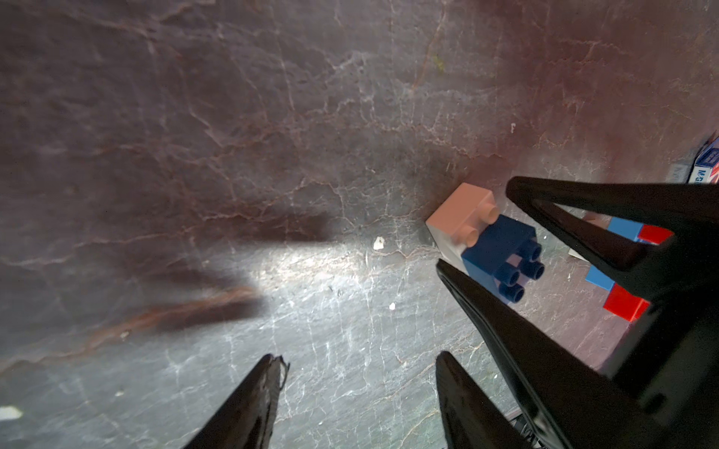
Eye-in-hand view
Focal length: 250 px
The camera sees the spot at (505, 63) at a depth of 13.1 centimeters.
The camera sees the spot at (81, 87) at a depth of 6.6 centimeters.
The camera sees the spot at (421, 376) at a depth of 19.4 centimeters.
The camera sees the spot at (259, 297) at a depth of 10.9 centimeters.
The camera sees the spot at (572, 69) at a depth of 15.7 centimeters.
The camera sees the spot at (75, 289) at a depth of 7.9 centimeters.
